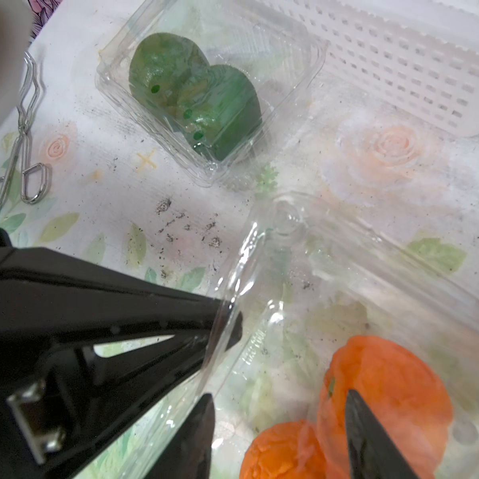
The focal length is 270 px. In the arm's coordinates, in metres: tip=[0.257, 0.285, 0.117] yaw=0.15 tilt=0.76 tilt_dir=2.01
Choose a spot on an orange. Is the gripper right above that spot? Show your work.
Orange: at (285, 454)
Where the gripper would land: (316, 364)
Error right in the picture ≈ -0.011 m
Error up in the picture ≈ -0.036 m
Picture right, in the arm's axes = (cos(yaw), sin(yaw)) = (cos(0.15), sin(0.15)) = (0.989, 0.149)
Picture up, in the arm's axes = (-sin(yaw), cos(yaw)) = (-0.149, 0.989)
Move = error right × picture right + error up × picture up = -0.011 × (0.989, 0.149) + (-0.036) × (-0.149, 0.989) = (-0.006, -0.037) m
Goal = tip + move = (0.257, 0.285) + (-0.006, -0.037) = (0.251, 0.248) m
Length of the move = √((-0.006)² + (-0.037)²) = 0.037 m
Lined up (within 0.02 m)? 0.037 ≥ 0.02, so no
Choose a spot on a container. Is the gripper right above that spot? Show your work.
Container: at (455, 58)
Where the gripper would land: (316, 364)
Error right in the picture ≈ 0.089 m
Error up in the picture ≈ 0.158 m
Picture right, in the arm's axes = (cos(yaw), sin(yaw)) = (cos(0.15), sin(0.15)) = (0.989, 0.149)
Picture up, in the arm's axes = (-sin(yaw), cos(yaw)) = (-0.149, 0.989)
Move = error right × picture right + error up × picture up = 0.089 × (0.989, 0.149) + 0.158 × (-0.149, 0.989) = (0.064, 0.170) m
Goal = tip + move = (0.257, 0.285) + (0.064, 0.170) = (0.321, 0.455) m
Length of the move = √(0.064² + 0.170²) = 0.182 m
Lined up (within 0.02 m)? 0.182 ≥ 0.02, so no
